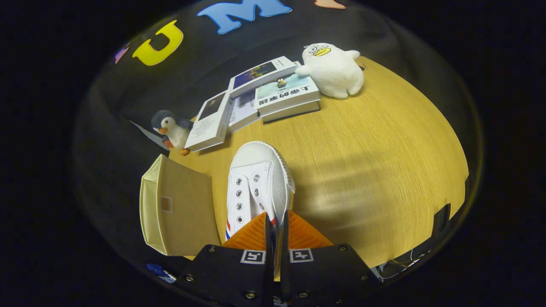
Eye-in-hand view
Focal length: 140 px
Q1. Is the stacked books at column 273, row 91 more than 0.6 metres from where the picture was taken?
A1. no

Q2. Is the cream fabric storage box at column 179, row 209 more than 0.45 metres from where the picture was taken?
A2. no

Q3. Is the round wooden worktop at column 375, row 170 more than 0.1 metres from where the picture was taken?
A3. yes

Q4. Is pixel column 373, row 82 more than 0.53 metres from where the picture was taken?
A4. no

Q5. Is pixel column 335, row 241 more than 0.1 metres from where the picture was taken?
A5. yes

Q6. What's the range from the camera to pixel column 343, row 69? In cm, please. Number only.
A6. 23.6

